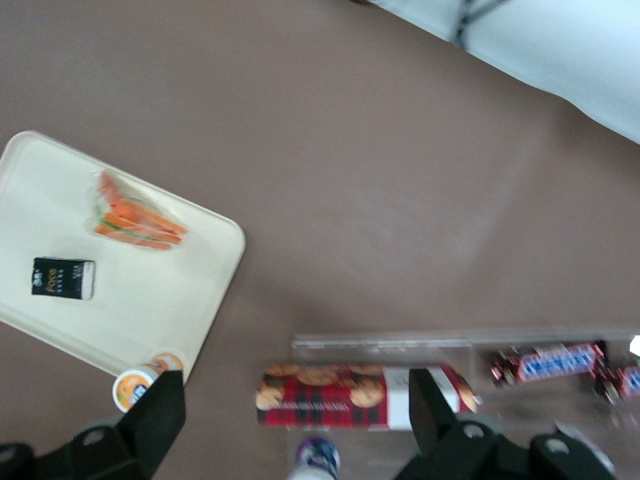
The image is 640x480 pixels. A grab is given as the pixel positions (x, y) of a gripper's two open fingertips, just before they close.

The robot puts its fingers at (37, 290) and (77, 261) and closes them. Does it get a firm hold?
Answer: No

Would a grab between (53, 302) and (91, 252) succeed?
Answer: Yes

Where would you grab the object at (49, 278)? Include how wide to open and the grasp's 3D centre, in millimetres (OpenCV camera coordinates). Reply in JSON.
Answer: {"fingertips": [[66, 302], [71, 251]], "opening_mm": 72, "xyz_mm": [-359, 51, 536]}

